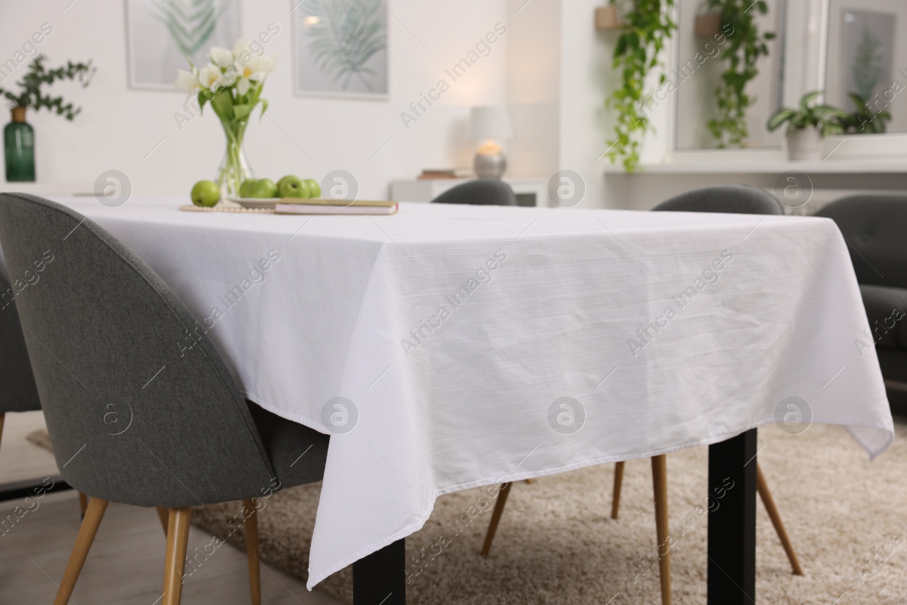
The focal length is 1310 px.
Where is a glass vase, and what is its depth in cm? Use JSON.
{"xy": [234, 160], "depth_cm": 373.7}
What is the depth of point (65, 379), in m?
2.583
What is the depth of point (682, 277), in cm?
260.3
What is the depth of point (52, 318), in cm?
256.5
